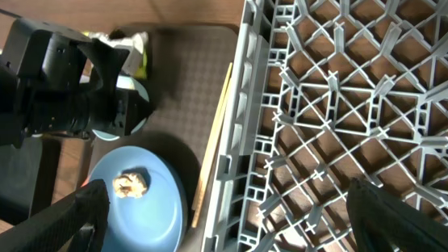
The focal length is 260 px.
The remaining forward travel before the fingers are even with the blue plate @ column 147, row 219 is 25.2 cm.
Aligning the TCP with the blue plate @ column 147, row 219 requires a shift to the left.
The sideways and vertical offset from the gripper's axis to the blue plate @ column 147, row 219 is 14.3 cm left and 29.0 cm down.
